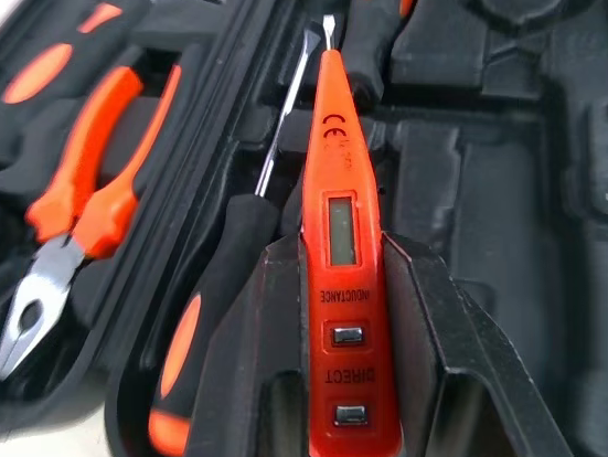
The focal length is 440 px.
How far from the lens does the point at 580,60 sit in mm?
154

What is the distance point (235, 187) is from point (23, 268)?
8.8cm

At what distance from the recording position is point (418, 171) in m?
0.144

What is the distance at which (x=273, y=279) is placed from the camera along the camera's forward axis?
7.6cm

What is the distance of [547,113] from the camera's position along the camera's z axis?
0.153 metres

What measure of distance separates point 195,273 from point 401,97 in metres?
0.104

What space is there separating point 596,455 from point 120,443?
12.2 centimetres

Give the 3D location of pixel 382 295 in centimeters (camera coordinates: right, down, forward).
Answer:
(1.5, 1.3, 8.5)

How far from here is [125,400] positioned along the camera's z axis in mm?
127

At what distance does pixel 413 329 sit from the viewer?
0.068 meters

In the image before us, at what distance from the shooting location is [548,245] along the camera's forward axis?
134mm

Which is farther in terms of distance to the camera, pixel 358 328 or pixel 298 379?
pixel 358 328

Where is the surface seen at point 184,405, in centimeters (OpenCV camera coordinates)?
(-3.4, 5.0, 12.2)

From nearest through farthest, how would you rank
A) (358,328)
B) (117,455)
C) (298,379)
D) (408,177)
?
(298,379)
(358,328)
(117,455)
(408,177)

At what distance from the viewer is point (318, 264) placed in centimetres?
8.7

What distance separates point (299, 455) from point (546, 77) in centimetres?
15.7

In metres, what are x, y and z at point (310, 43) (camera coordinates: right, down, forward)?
(0.003, -0.082, 0.190)

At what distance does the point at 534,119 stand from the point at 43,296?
0.609ft

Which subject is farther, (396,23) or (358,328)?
(396,23)

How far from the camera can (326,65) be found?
114mm

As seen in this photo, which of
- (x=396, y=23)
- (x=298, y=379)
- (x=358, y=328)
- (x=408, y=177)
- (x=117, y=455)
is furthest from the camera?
(x=396, y=23)

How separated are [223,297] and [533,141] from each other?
0.119m

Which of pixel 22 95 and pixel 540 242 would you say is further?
pixel 22 95
